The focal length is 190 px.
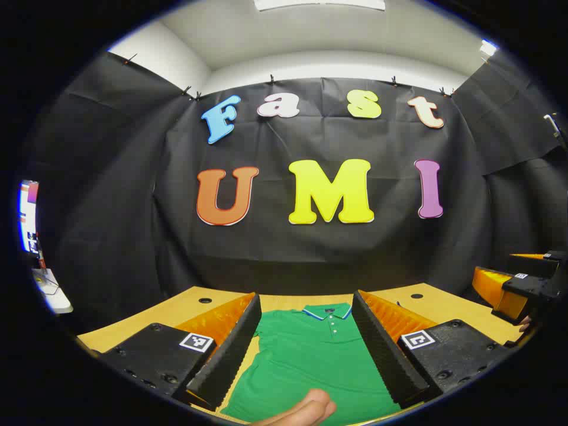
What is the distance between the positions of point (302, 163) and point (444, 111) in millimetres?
923

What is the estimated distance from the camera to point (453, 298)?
15.68 inches

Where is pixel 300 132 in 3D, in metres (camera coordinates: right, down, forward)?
(0.067, -0.418, 0.796)

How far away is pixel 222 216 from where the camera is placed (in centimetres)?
77.3

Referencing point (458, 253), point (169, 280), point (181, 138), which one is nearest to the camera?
point (458, 253)

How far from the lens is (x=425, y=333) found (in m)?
0.05

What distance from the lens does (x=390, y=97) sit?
2.466 feet

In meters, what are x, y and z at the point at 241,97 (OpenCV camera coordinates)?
(-0.273, -0.758, 0.891)

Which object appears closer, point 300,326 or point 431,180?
point 300,326

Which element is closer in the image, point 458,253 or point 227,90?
point 458,253

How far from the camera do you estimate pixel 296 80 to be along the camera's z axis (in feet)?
2.77

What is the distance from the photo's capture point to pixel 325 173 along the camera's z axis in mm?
735

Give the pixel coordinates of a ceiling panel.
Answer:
(319, 4)

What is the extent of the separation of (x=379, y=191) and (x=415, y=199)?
15.8 centimetres

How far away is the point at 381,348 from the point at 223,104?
1.24 m

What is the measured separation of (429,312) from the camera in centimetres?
37.2

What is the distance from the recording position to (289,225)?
0.72 metres

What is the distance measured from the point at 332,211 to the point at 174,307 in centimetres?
70.0
